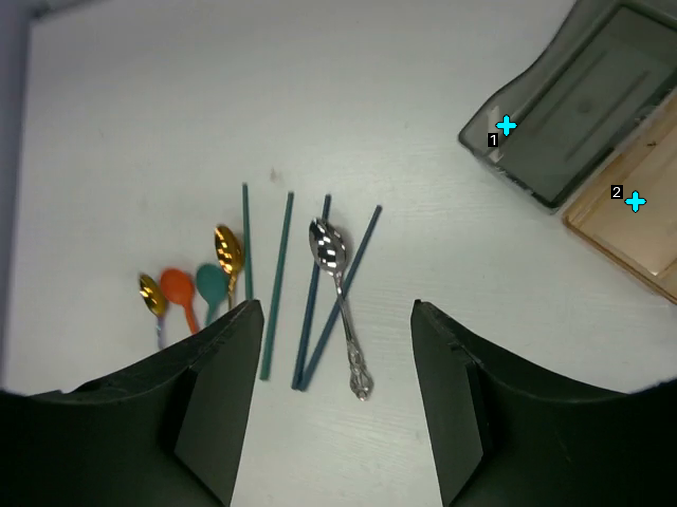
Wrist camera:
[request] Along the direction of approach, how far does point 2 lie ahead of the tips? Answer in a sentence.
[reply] The axial distance from the jaws to point 2 is 5.2 inches.
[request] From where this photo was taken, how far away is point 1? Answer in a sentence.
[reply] The distance between the camera and point 1 comes out to 12.8 inches.
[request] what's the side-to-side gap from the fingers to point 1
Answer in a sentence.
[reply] Taken left-right from the claw, point 1 is located 5.2 inches to the right.
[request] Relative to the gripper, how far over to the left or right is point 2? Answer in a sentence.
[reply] The off-center distance of point 2 from the gripper centerline is 8.2 inches to the right.
